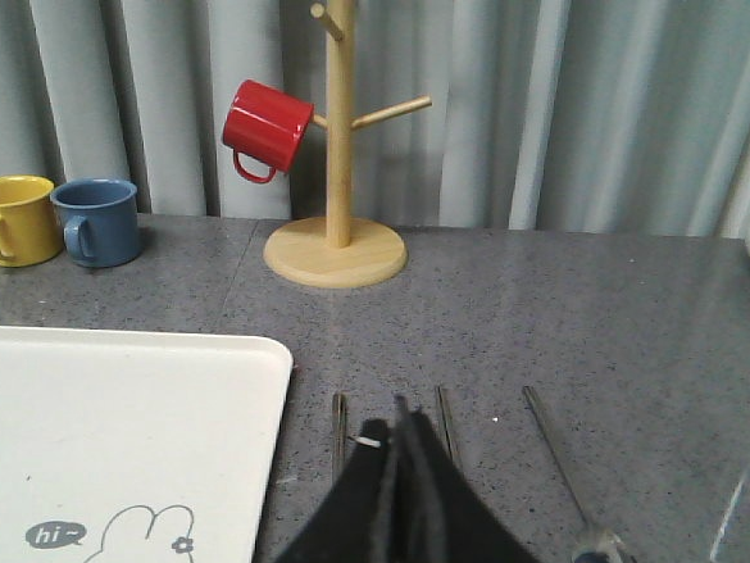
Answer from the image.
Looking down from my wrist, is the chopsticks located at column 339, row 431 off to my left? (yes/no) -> yes
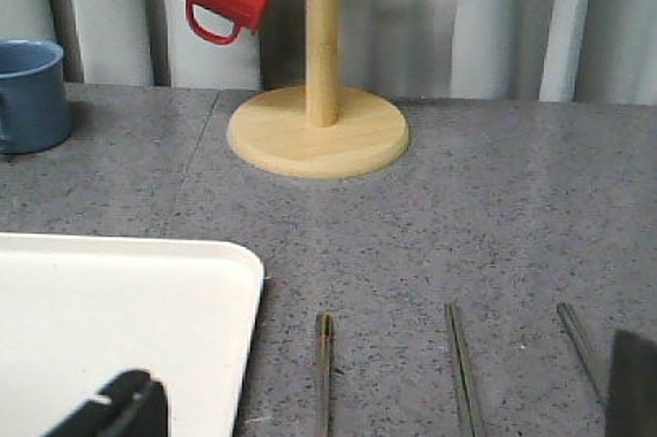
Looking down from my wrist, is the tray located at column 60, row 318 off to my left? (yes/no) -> yes
